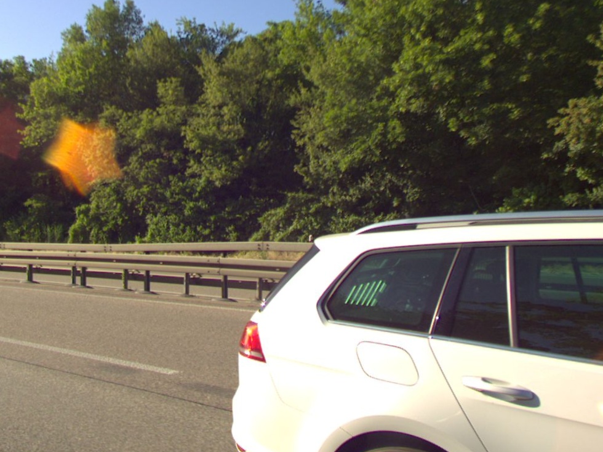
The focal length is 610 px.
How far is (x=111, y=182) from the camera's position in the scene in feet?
119

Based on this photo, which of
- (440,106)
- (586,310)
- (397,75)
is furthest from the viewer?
(440,106)

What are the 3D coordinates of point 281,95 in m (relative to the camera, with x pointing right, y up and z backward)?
(-1.19, 7.20, -35.20)

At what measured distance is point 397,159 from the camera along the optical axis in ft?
89.9

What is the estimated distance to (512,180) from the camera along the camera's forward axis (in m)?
25.0

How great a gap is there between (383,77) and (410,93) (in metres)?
3.88

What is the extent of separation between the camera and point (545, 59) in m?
24.4

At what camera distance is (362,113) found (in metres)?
26.7

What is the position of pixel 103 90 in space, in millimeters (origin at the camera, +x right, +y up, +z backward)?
(-13566, 9076, -40334)

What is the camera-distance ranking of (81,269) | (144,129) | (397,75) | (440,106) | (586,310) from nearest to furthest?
(586,310), (81,269), (397,75), (440,106), (144,129)

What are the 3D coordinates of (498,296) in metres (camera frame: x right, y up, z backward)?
(0.69, -0.24, -2.42)

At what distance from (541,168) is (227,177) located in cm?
1374

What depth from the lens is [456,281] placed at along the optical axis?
2424mm

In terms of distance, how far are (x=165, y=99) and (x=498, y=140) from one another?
1953 cm

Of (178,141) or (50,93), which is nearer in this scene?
(178,141)

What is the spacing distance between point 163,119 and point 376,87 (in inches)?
511

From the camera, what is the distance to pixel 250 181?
33.2 m

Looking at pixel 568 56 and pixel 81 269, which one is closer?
pixel 81 269

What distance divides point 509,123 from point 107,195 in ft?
73.0

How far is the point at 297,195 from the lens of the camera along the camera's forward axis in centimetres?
2974

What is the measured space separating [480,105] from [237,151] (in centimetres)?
1216

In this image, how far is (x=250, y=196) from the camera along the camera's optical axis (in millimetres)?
33181
